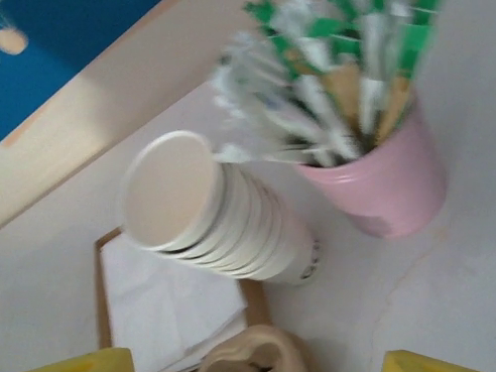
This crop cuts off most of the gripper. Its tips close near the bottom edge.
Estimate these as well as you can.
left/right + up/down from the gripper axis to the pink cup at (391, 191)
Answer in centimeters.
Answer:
right: 10.3 cm and down: 3.9 cm
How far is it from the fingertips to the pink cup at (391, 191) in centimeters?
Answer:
approximately 23.9 cm
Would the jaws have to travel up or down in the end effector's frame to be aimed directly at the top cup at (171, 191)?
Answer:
down
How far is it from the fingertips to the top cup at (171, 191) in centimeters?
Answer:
approximately 21.5 cm
